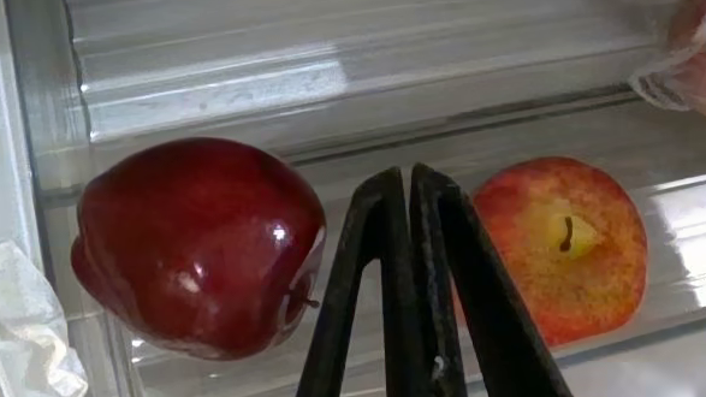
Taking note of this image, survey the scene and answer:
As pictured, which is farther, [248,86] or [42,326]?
[248,86]

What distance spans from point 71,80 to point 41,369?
0.444ft

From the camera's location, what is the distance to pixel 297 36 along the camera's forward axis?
370 millimetres

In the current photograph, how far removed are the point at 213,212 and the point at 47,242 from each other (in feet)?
0.218

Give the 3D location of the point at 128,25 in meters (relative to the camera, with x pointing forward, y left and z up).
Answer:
(0.352, 0.102, 0.077)

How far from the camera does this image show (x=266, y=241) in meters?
0.260

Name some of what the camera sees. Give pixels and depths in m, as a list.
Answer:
- dark red apple (196,246): 0.254 m
- red-yellow apple (565,249): 0.277 m

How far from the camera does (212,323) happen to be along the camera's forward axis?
0.851ft

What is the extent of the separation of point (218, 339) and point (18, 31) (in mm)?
140

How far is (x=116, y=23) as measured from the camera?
351mm

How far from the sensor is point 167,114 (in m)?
0.351

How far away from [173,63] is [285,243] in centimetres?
13.3

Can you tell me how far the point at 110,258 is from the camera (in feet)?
0.863

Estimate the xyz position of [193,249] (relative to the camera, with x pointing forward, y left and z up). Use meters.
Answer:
(0.254, 0.053, -0.016)

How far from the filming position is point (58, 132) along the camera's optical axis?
307 millimetres

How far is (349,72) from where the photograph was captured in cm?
36.8
